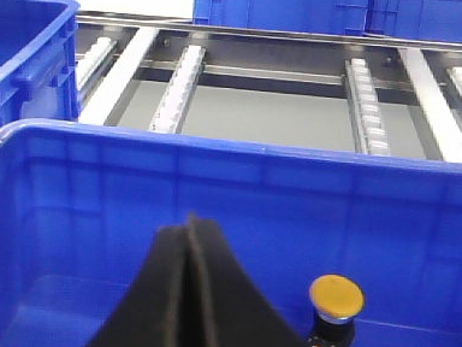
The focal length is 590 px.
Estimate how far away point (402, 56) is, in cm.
99.2
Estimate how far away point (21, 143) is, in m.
0.477
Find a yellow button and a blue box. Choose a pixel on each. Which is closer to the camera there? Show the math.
Yellow button: pixel (336, 294), depth ≈ 42.9 cm
Blue box: pixel (404, 11), depth ≈ 157.2 cm
Depths: 42.9 < 157.2
Closer to the camera: yellow button
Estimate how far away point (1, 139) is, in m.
0.460
